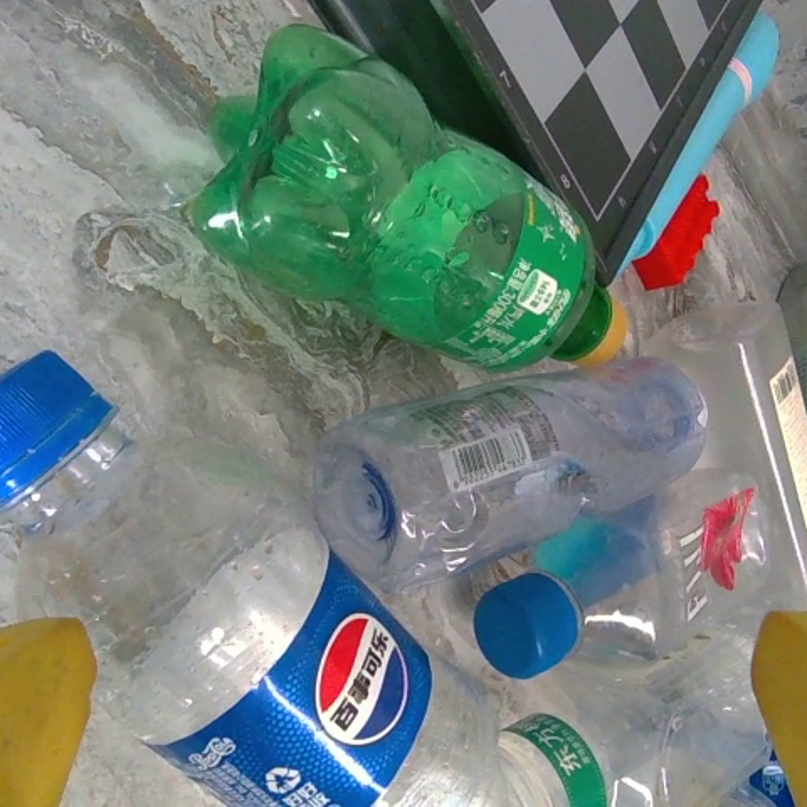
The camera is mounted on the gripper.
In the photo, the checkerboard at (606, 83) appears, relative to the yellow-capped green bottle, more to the right.
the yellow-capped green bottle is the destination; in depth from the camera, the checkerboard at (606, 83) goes closer
